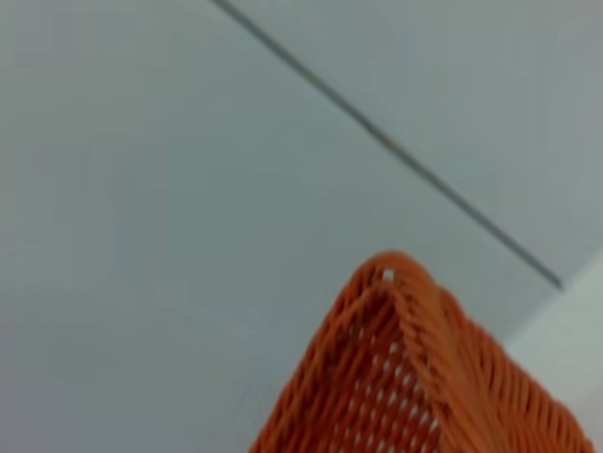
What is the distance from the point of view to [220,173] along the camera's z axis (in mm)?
408

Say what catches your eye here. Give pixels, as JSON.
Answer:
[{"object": "orange basket", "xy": [421, 409]}]

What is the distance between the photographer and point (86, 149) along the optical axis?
392 mm

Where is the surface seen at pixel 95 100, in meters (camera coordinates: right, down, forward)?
(-0.106, -0.065, 0.383)

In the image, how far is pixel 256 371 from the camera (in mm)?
467

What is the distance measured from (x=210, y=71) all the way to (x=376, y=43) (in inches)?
3.43

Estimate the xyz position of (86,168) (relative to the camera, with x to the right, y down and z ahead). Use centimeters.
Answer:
(-11.4, -3.1, 39.6)

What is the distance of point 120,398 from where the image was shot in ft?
1.531

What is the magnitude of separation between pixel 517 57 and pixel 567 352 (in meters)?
0.205

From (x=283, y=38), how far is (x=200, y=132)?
0.068 m

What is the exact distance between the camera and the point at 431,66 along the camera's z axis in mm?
380

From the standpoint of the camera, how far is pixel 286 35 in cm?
37.2

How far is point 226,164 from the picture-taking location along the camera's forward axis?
40.5cm

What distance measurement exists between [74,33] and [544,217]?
284 mm

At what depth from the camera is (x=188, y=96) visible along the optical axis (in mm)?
387
